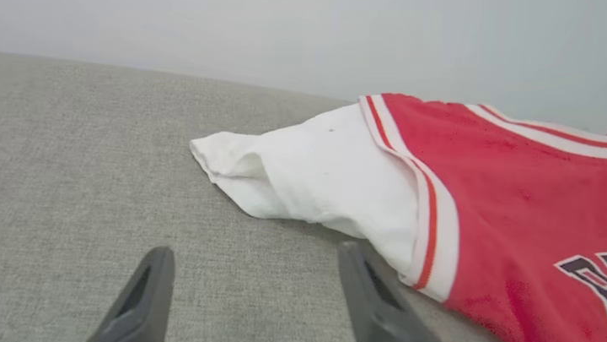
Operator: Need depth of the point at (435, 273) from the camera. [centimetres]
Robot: 18 centimeters
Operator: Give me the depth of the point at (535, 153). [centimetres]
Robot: 27 centimeters
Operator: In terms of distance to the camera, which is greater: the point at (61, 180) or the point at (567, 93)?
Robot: the point at (567, 93)
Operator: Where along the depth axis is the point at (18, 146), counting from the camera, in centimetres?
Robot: 22 centimeters
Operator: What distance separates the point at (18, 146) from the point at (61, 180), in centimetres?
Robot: 4 centimeters
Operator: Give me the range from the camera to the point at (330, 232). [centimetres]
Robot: 22 centimeters
